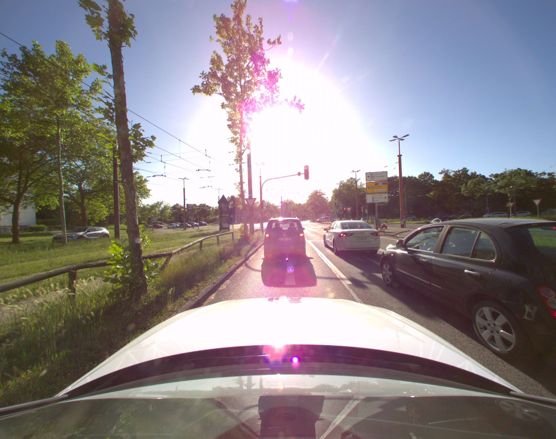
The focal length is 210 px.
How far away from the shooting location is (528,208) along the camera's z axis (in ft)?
168

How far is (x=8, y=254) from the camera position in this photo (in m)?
8.85

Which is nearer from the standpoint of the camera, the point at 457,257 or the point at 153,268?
the point at 457,257

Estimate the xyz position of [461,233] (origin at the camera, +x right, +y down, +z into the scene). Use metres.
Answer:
(2.80, 0.24, 3.24)

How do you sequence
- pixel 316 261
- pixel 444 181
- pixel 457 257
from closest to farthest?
pixel 457 257 → pixel 316 261 → pixel 444 181

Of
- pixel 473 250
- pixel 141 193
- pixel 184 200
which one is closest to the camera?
pixel 473 250

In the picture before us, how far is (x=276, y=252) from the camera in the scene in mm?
8444

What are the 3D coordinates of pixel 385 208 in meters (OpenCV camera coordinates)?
(33.00, -3.00, 66.21)

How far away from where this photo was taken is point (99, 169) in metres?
21.3

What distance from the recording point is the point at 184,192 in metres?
51.4

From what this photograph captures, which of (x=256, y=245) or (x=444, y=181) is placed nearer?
(x=256, y=245)

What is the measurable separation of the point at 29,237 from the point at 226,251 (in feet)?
123

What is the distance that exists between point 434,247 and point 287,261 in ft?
16.3

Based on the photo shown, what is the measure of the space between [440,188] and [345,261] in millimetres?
74030

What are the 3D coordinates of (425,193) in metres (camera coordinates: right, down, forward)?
(41.03, -7.12, 59.42)

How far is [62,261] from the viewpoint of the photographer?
310 inches

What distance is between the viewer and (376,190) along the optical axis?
22.1 m

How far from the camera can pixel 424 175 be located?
6571 cm

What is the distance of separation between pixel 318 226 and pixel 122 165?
129ft

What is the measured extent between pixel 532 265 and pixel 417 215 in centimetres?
6208

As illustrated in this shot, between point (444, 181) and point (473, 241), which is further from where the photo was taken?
point (444, 181)

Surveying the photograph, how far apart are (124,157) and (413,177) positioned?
82.2 m

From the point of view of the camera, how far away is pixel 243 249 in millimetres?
9477
